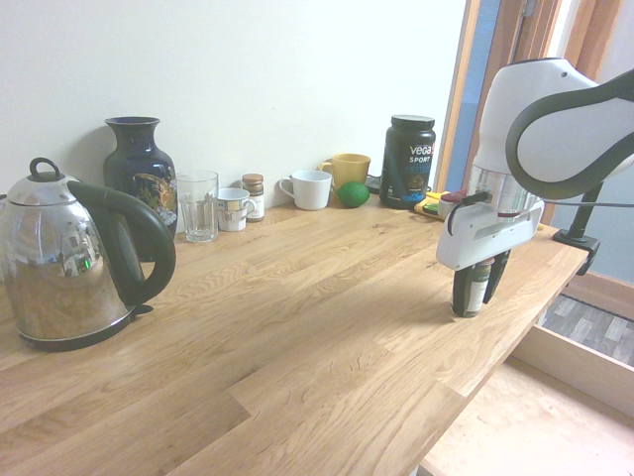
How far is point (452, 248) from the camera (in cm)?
49.9
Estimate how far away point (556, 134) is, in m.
0.35
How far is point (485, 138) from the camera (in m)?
0.49
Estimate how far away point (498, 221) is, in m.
0.53
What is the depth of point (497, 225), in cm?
53.0
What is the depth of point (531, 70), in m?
0.44
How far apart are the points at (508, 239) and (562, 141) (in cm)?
23.2
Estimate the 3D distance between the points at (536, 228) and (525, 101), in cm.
22.5
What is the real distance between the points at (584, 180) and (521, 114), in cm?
8.9
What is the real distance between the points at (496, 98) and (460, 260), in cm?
20.3
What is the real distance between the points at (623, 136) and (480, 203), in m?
0.19
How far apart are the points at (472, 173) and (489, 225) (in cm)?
7.5
